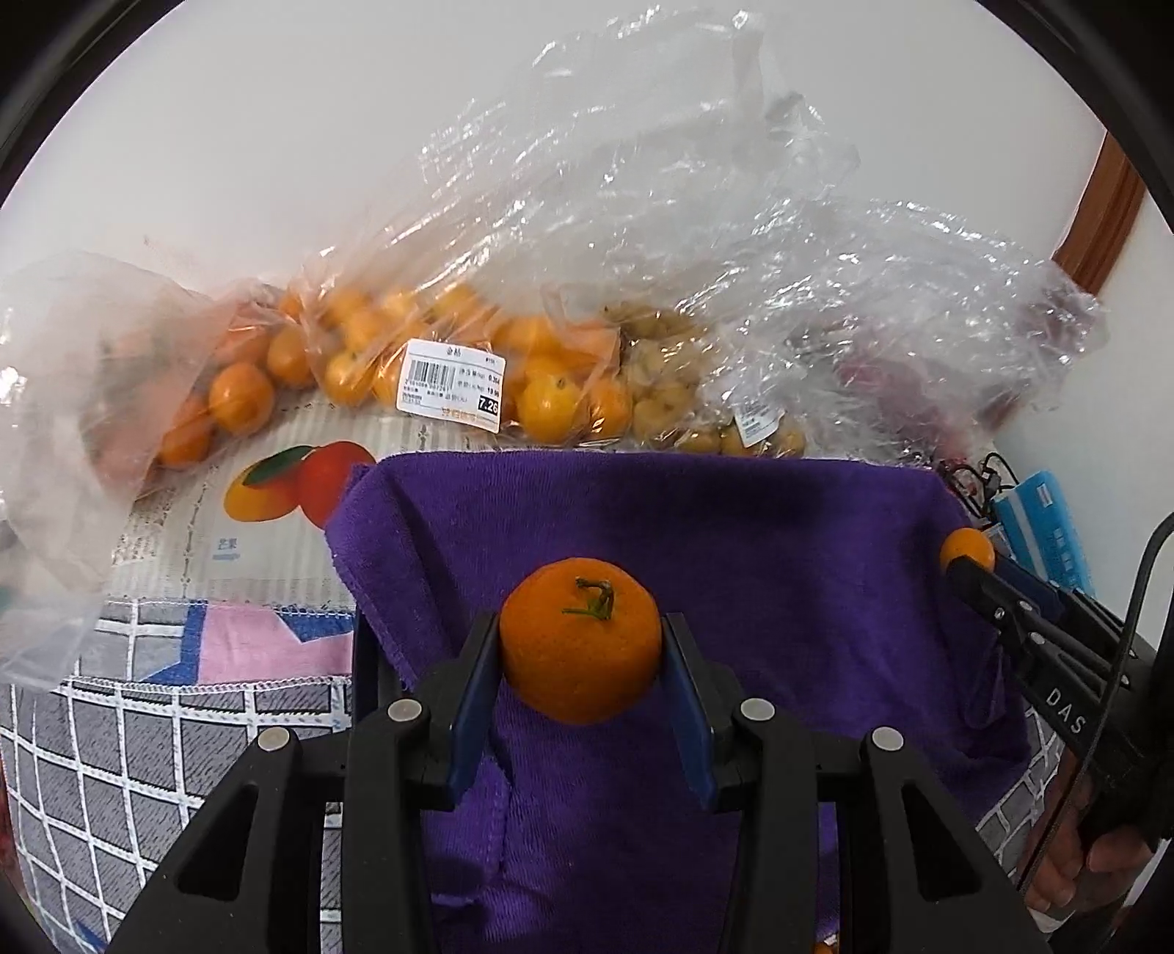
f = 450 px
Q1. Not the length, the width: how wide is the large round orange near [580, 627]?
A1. around 3.7 centimeters

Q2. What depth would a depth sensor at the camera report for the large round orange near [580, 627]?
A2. around 9.6 centimeters

